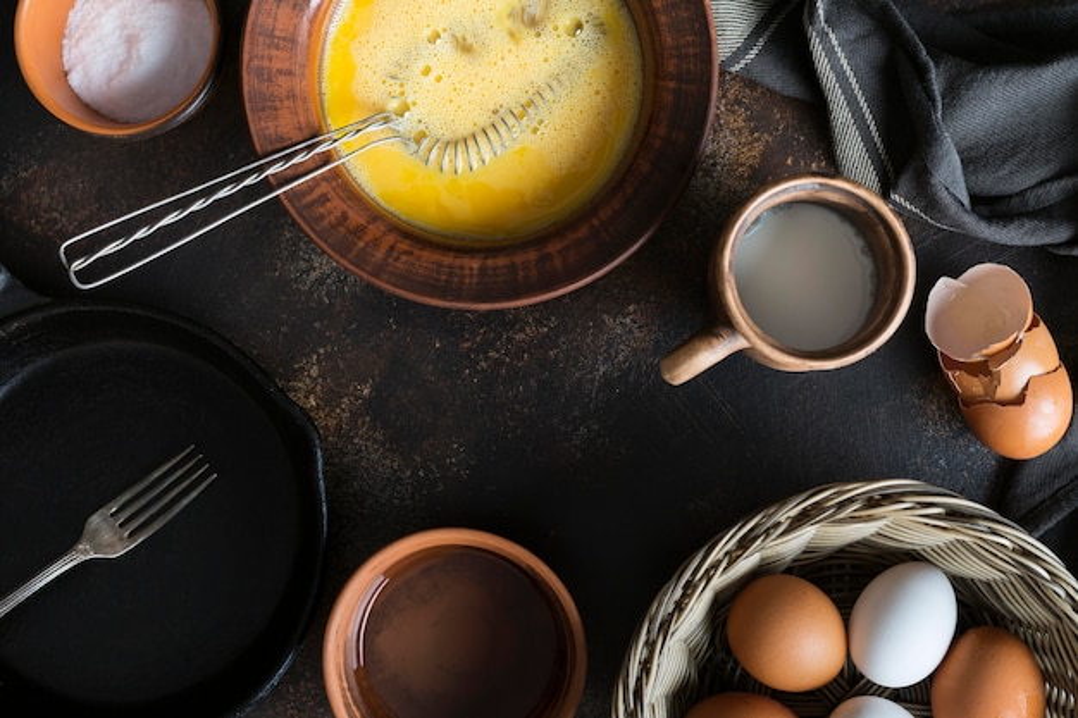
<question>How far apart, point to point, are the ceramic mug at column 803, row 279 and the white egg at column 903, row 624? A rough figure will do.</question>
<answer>Roughly 6 inches</answer>
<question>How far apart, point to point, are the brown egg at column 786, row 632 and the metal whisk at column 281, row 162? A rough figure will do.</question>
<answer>Roughly 11 inches</answer>
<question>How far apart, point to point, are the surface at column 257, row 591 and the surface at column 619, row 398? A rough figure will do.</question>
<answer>Roughly 7 inches</answer>
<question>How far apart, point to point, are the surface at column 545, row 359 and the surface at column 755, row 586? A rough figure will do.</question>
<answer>Roughly 5 inches</answer>
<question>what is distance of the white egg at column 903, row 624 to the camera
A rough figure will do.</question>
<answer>Roughly 28 inches</answer>
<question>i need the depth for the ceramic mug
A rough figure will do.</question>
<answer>Roughly 28 inches</answer>
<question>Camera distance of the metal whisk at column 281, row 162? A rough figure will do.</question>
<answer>Roughly 28 inches</answer>
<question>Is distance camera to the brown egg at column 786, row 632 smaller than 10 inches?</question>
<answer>No</answer>
